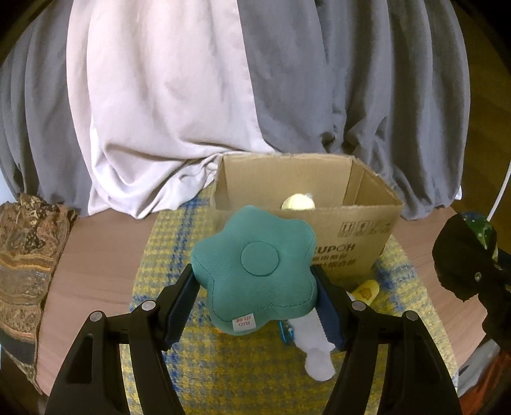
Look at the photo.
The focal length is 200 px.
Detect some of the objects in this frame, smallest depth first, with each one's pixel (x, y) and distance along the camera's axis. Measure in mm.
1. yellow blue checkered cloth: [211, 372]; 186 mm
2. cardboard box: [355, 213]; 190 mm
3. pale yellow round object: [297, 201]; 317 mm

